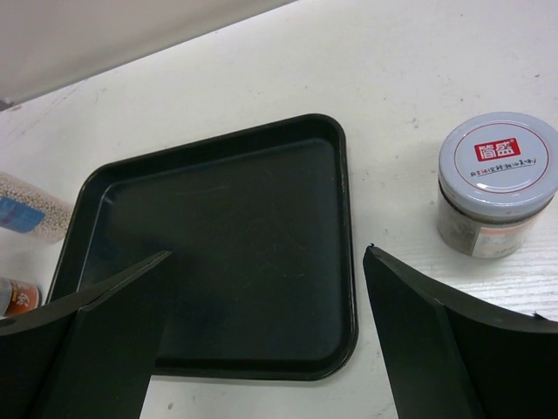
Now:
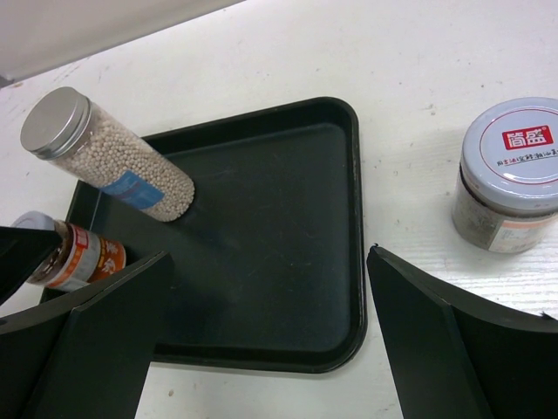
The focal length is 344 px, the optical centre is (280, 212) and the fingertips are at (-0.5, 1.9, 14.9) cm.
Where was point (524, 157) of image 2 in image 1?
[495, 167]
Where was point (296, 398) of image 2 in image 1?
[292, 406]
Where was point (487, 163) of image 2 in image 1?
[461, 174]
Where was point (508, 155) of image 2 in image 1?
[480, 166]
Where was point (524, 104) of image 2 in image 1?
[494, 118]
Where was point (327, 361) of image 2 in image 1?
[321, 369]
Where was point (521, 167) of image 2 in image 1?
[492, 177]
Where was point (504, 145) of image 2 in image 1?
[476, 157]
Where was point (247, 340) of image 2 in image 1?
[243, 351]
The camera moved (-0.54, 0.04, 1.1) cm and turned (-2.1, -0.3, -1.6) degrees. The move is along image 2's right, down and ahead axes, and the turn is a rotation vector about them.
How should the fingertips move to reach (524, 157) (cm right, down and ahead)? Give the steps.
Match in image 1: (495, 167)
Lens distortion: small
Corrected for the turn = (495, 167) rotated by (2.1, 0.3, 1.6) degrees = (500, 160)
Shift in x = 500 - 524 = -24 px
Pixels from centre = 500 - 280 = 220 px
Depth = (focal length * move right - pixels from centre * move ahead) / shift = (344 * (-0.54) - 220 * 1.1) / (-24) = (-185.76 - 242) / (-24) = -427.76 / (-24) = 17.8 cm
Right of the camera ~ 12.8 cm
Down from the camera ~ -2.9 cm
Offset = (right, down, depth) - fingertips = (12.8, -2.9, 17.8) - (-0.5, 1.9, 14.9) = (13.3, -4.8, 2.9) cm
Would closing now pinch that exact spot? no
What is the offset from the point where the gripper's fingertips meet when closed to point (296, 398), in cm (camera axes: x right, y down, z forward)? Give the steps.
Match in image 1: (292, 406)
Lens distortion: small
Corrected for the turn = (292, 406) rotated by (2.1, 0.3, 1.6) degrees = (288, 390)
Shift in x = 288 - 296 = -8 px, too small to triangulate
Depth ~ 25.6 cm
Right of the camera ~ 1.2 cm
Down from the camera ~ 14.0 cm
Offset = (right, down, depth) - fingertips = (1.2, 14.0, 25.6) - (-0.5, 1.9, 14.9) = (1.7, 12.1, 10.7) cm
Would closing now pinch that exact spot? no
